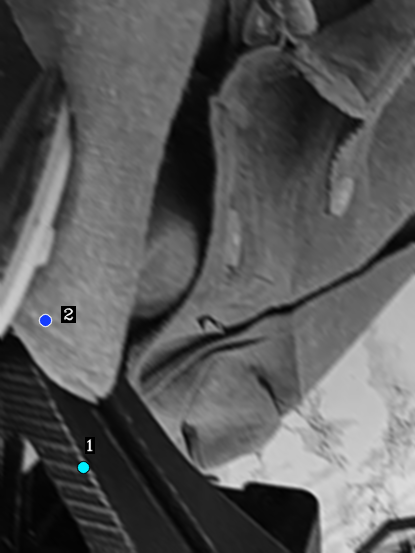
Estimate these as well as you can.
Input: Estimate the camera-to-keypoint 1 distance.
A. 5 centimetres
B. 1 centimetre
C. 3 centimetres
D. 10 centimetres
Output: D
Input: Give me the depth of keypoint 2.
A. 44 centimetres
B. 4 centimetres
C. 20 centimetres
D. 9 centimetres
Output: D
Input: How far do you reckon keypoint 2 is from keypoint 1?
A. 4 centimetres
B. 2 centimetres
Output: B
